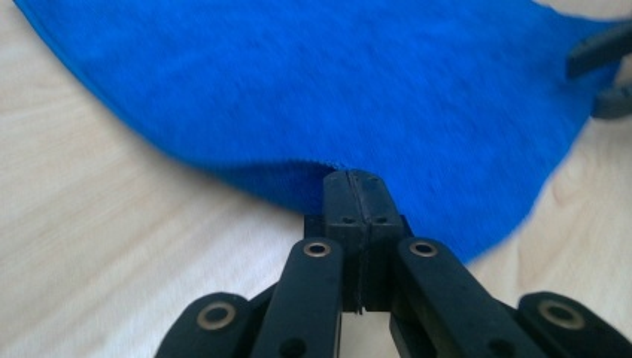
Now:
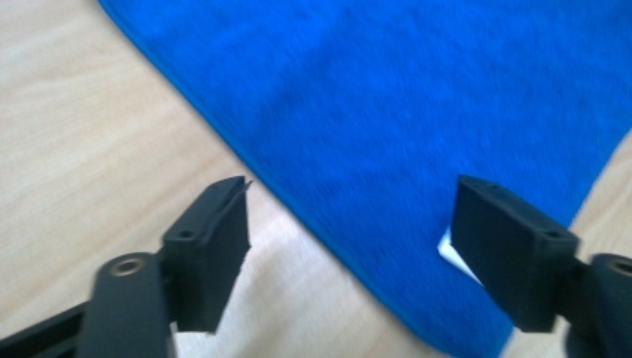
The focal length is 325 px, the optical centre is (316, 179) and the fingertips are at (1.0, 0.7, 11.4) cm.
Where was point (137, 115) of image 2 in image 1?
[85, 161]
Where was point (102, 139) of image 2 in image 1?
[41, 189]
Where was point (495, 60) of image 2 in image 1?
[444, 98]
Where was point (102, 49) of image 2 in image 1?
[42, 84]
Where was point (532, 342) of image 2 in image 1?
out of view
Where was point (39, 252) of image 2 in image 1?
out of view
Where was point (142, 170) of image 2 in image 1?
[90, 226]
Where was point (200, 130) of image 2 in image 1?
[158, 177]
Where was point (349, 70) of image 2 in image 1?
[302, 106]
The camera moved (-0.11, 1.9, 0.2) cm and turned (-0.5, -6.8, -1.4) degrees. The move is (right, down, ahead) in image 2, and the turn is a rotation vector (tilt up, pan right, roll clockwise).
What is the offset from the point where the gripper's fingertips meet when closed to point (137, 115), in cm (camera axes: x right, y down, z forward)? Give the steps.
In image 1: (85, 161)
Lens distortion: small
With the camera's turn undone = (85, 161) rotated by (0.5, 6.8, 1.4) degrees = (139, 155)
Disparity in y = 155 − 115 = 40 px
Pixels from centre = 155 − 179 = -24 px
Depth = (focal length × move down − pixels from centre × move ahead) ÷ disparity = (325 × 1.9 − (-24) × 0.2) ÷ 40 = (617.5 − (-4.8)) ÷ 40 = 622.3 ÷ 40 = 15.6 cm
Right of the camera = (x − centre x) × depth ÷ focal length = (137 − 316) × 15.6 ÷ 325 = -8.6 cm
Down from the camera = (y − centre y) × depth ÷ focal length = (115 − 179) × 15.6 ÷ 325 = -3.1 cm
Offset = (right, down, depth) − fingertips = (-8.6, -3.1, 15.6) − (1.0, 0.7, 11.4) = (-9.6, -3.8, 4.2) cm
Between the fingers? no
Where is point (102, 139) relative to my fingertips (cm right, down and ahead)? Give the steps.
In image 1: (41, 189)
Lens distortion: small
With the camera's turn undone = (41, 189) rotated by (0.5, 6.8, 1.4) degrees = (101, 180)
Disparity in y = 180 − 139 = 41 px
Pixels from centre = 180 − 179 = 1 px
Depth = (focal length × move down − pixels from centre × move ahead) ÷ disparity = (325 × 1.9 − 1 × 0.2) ÷ 41 = (617.5 − 0.2) ÷ 41 = 617.3 ÷ 41 = 15.1 cm
Right of the camera ≈ -10.1 cm
Down from the camera ≈ -1.9 cm
Offset = (right, down, depth) − fingertips = (-10.1, -1.9, 15.1) − (1.0, 0.7, 11.4) = (-11.1, -2.6, 3.7) cm
Between the fingers? no
